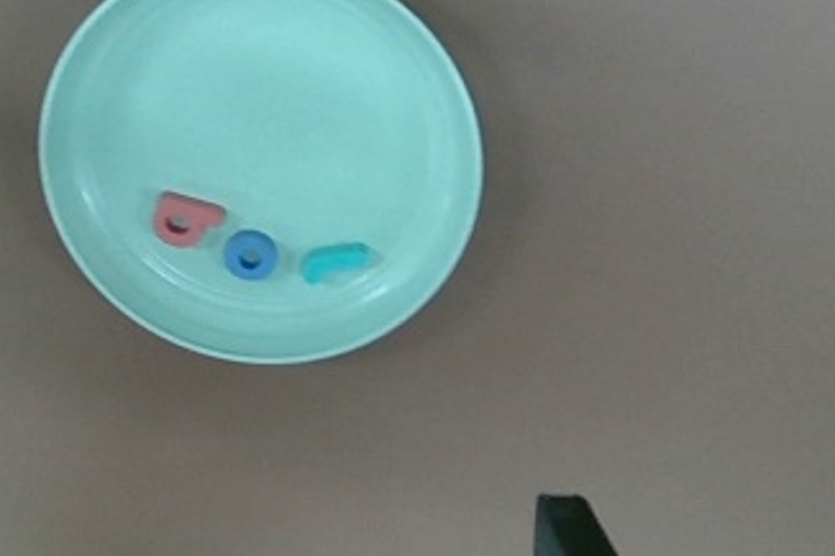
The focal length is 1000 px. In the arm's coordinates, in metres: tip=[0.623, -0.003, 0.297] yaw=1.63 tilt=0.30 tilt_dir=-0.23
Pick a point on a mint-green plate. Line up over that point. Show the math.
Mint-green plate: at (262, 85)
Where the gripper would land: (339, 37)
Offset right in the image ≈ -0.034 m
Offset up in the image ≈ -0.023 m
Image right, in the arm's axes = (cos(yaw), sin(yaw)) = (cos(1.63), sin(1.63)) = (-0.059, 0.998)
Image up, in the arm's axes = (-sin(yaw), cos(yaw)) = (-0.998, -0.059)
Move = offset right · image right + offset up · image up = -0.034 · (-0.059, 0.998) + (-0.023) · (-0.998, -0.059) = (0.025, -0.033) m
Target = tip + move = (0.623, -0.003) + (0.025, -0.033) = (0.648, -0.036) m
Length of the move = √(0.025² + (-0.033)²) = 0.041 m
Lined up already (within 0.02 m)? 0.041 ≥ 0.02, so no
